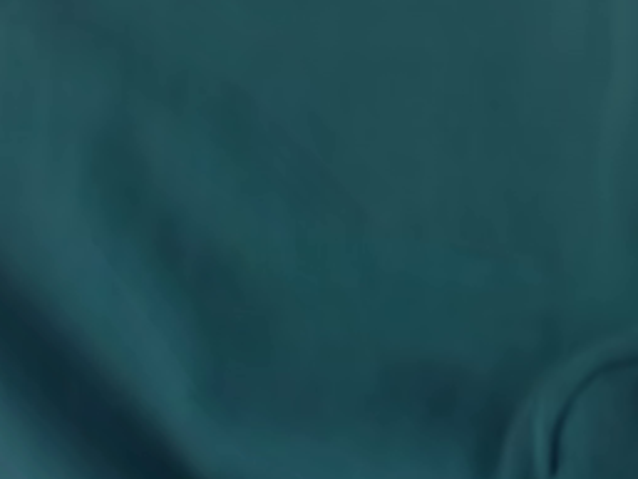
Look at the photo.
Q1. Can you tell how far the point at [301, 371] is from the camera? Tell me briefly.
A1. In this image, the depth of the point at [301, 371] is roughly 0.255 metres.

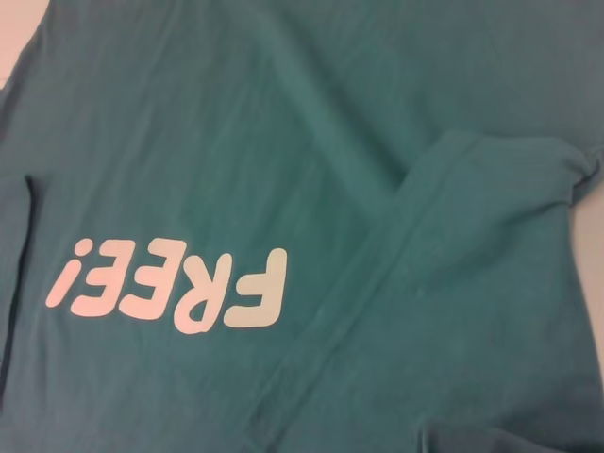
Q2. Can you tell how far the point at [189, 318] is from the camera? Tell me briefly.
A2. In this image, the depth of the point at [189, 318] is roughly 0.335 metres.

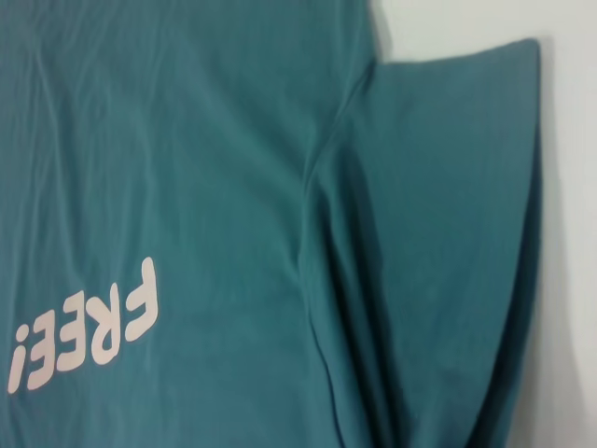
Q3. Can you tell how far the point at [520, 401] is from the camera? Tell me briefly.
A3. In this image, the depth of the point at [520, 401] is roughly 0.206 metres.

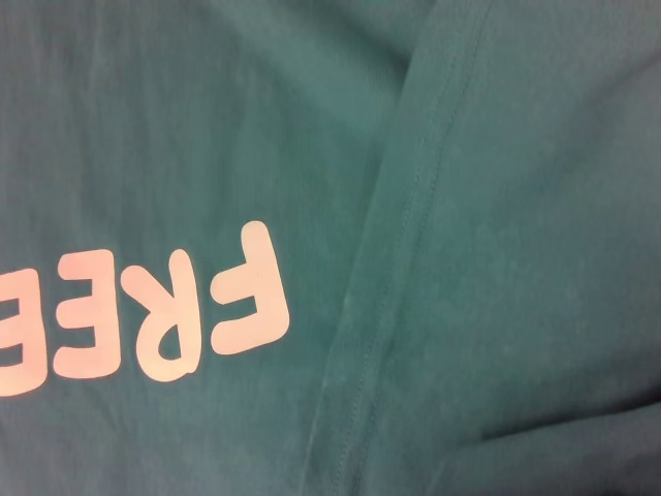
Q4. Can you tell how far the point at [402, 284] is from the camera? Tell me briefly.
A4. In this image, the depth of the point at [402, 284] is roughly 0.219 metres.

